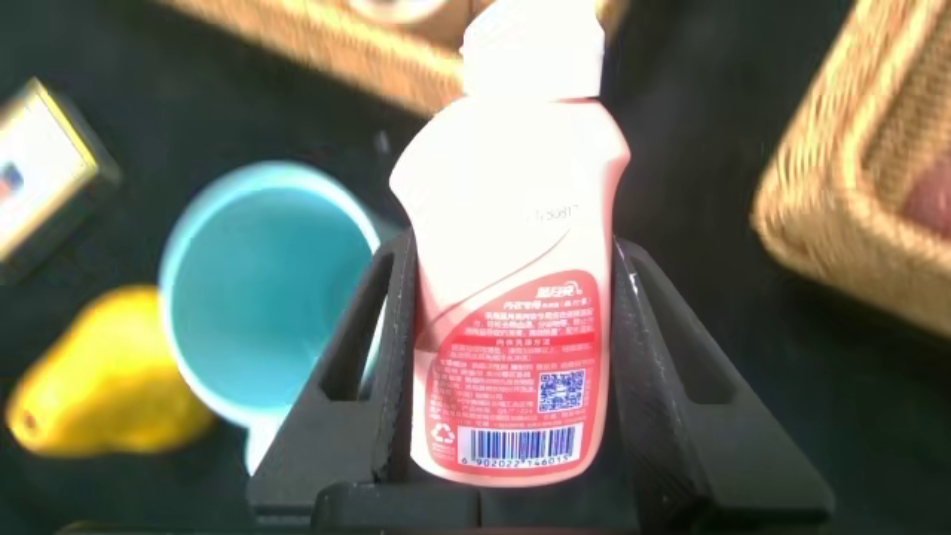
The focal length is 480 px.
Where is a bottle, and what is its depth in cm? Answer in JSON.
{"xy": [510, 168], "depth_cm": 9.1}
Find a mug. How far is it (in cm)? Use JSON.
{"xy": [272, 245], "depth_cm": 18.5}
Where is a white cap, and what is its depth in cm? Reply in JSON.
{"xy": [532, 45], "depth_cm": 8.9}
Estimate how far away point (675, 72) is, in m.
0.228
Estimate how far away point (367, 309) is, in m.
0.093
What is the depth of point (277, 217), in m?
0.176
